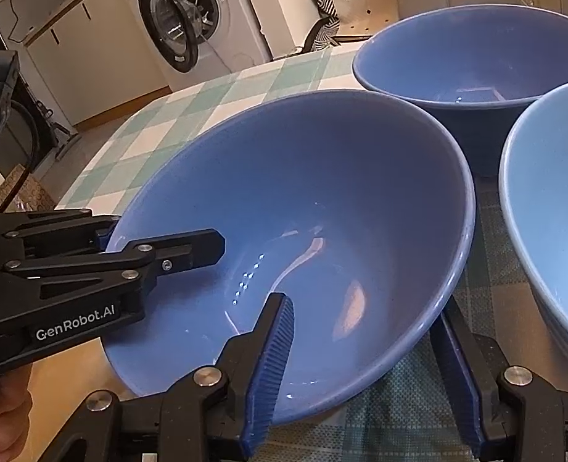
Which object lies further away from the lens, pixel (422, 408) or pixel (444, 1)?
pixel (444, 1)
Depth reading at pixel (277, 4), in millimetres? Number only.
1451
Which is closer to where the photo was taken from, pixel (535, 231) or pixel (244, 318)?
pixel (535, 231)
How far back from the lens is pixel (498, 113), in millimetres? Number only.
146
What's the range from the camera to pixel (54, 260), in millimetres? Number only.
136
